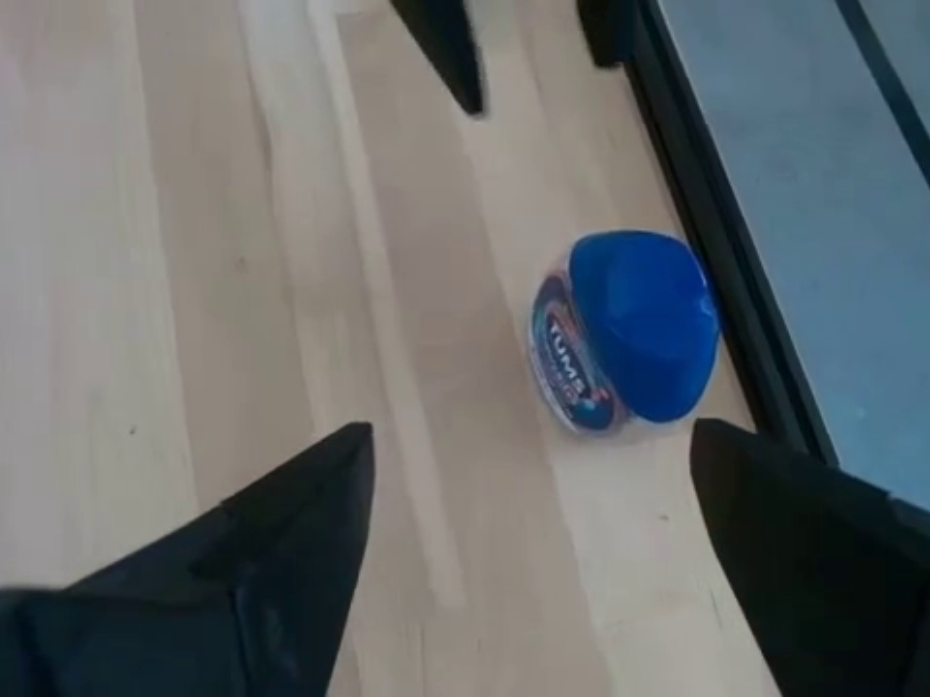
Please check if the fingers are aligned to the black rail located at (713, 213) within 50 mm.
No.
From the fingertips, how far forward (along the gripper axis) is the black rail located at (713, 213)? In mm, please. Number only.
222
